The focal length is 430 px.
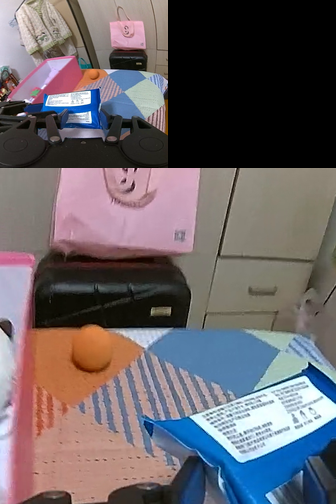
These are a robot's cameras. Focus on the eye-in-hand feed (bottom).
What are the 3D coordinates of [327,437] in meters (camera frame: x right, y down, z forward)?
(0.069, 0.044, 0.173)

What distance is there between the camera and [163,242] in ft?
3.13

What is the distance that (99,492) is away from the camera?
0.950 ft

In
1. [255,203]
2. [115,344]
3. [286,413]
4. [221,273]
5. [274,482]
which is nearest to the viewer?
[274,482]

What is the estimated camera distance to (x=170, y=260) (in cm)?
105.5

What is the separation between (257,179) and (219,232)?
0.19m

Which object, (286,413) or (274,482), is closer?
(274,482)

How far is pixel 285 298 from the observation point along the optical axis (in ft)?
4.50

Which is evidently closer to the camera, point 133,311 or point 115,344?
point 115,344

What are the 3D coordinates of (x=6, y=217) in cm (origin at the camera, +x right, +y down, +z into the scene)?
(-40.7, -29.1, 97.2)

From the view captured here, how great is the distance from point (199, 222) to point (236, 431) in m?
1.04

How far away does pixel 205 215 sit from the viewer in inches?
44.65

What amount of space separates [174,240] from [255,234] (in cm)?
35.8

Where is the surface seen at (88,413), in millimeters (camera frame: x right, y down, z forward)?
(-71, 66, 364)

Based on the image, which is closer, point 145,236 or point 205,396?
point 205,396

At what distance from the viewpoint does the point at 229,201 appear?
3.698 ft

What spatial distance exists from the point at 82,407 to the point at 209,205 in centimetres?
87.7

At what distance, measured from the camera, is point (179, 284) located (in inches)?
38.38

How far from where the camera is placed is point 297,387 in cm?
19.9

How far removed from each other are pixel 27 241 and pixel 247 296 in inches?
27.22

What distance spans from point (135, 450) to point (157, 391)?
0.08 metres

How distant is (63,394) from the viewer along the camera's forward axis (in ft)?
1.24

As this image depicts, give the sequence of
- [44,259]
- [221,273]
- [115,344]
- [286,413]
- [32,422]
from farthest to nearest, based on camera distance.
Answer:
[221,273] → [44,259] → [115,344] → [32,422] → [286,413]
